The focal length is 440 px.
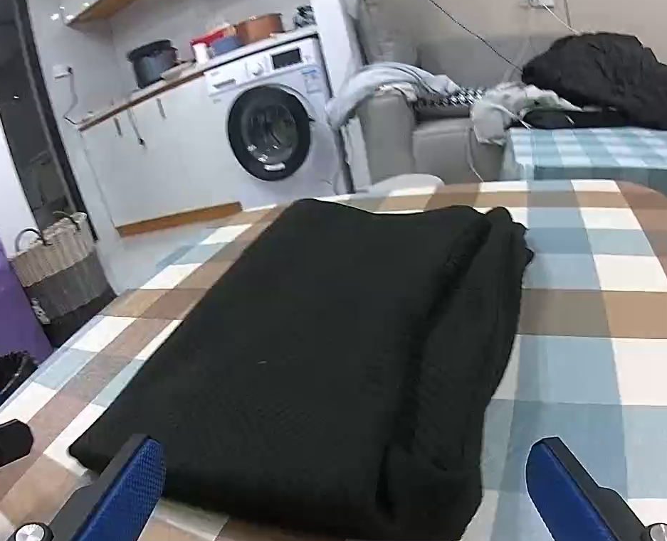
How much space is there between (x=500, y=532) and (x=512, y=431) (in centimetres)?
6.3

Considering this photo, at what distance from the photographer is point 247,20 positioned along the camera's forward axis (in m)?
2.473

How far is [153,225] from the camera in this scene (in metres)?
3.166

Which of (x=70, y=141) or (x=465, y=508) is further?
(x=70, y=141)

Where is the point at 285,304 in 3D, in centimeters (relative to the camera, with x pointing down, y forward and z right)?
(2.5, 32.2, -3.5)

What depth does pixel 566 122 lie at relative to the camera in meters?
1.399

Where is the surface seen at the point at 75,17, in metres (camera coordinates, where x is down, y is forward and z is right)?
(-2.370, 2.961, -2.310)

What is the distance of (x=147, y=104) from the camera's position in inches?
110.91

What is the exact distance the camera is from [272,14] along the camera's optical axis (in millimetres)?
2463

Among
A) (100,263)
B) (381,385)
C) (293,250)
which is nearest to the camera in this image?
(381,385)

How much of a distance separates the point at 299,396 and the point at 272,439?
32mm

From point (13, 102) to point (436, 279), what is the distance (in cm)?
413.9

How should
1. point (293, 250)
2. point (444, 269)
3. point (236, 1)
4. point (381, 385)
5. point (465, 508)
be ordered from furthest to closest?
point (236, 1), point (293, 250), point (444, 269), point (381, 385), point (465, 508)

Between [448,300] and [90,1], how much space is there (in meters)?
4.170

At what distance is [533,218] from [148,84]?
3.203 metres

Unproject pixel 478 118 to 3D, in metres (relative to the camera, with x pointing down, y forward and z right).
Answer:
(-0.622, 1.615, 0.569)

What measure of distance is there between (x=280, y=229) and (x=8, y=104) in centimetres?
395.8

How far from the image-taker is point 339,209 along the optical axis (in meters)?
0.489

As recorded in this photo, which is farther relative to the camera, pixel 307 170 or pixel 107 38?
pixel 107 38

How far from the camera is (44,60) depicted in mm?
2879

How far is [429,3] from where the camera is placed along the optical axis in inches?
91.96

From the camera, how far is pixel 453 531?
0.152 m

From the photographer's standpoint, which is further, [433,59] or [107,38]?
[107,38]
